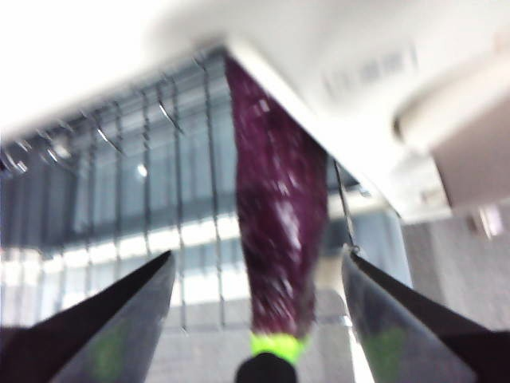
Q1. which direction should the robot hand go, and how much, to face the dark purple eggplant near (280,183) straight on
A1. 7 mm right, then 29 mm up.

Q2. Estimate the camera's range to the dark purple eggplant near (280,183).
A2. 128 mm.

